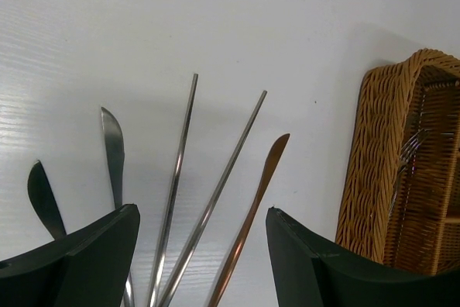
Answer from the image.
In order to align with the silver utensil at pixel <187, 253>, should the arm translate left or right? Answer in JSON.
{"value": "left"}
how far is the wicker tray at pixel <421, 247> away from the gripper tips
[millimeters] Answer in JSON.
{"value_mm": 377}
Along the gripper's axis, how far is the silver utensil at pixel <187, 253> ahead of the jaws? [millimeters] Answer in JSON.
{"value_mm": 41}
